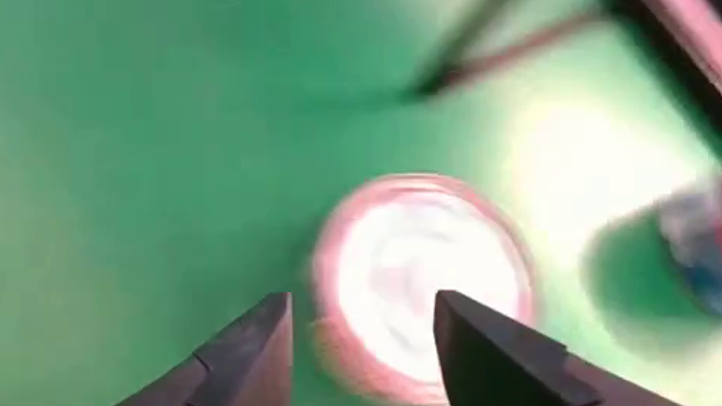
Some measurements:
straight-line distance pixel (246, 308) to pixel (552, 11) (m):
0.280
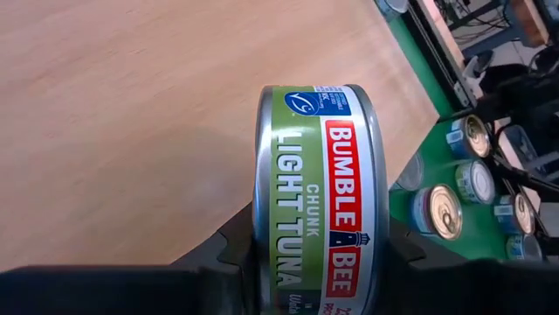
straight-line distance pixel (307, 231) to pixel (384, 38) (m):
0.242
